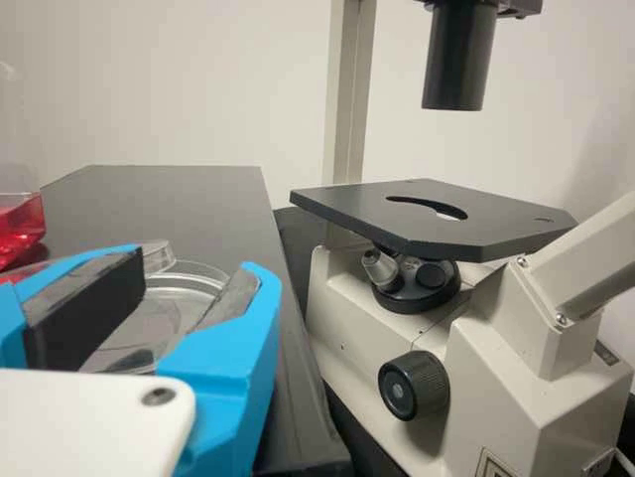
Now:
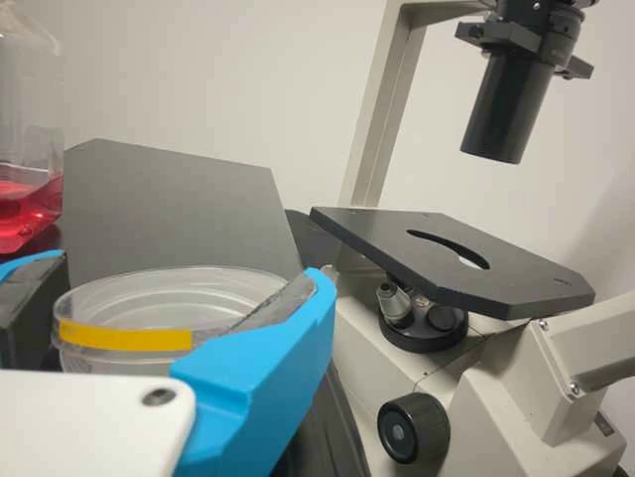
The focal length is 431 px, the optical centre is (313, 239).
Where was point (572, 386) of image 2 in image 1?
[559, 316]
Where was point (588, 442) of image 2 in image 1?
[591, 373]
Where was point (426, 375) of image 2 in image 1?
[421, 333]
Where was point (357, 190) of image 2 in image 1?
[337, 167]
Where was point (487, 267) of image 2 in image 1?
[465, 217]
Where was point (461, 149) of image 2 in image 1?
[423, 105]
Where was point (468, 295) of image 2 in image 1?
[440, 244]
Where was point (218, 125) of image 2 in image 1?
[209, 135]
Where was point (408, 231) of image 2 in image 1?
[387, 197]
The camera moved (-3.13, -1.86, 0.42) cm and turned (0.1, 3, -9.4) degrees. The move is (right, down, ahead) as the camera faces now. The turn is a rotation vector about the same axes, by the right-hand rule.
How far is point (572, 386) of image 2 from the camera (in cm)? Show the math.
Match in image 1: (559, 316)
Lens distortion: small
Corrected for the turn = (559, 316) rotated by (-0.1, -3, 9.4) degrees = (515, 351)
Parallax in x = 515 - 572 = -57 px
Pixels from centre = 515 - 313 = 202 px
Depth = (focal length * move right - pixels from centre * move ahead) / parallax = (431 * (-3.13) - 202 * 0.42) / (-57) = (-1349.03 - 84.84) / (-57) = -1433.87 / (-57) = 25.2 cm
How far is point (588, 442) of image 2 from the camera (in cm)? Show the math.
Match in image 1: (591, 373)
Lens distortion: small
Corrected for the turn = (591, 373) rotated by (-0.1, -3, 9.4) degrees = (536, 410)
Parallax in x = 536 - 588 = -52 px
Pixels from centre = 536 - 313 = 223 px
Depth = (focal length * move right - pixels from centre * move ahead) / parallax = (431 * (-3.13) - 223 * 0.42) / (-52) = (-1349.03 - 93.66) / (-52) = -1442.69 / (-52) = 27.7 cm
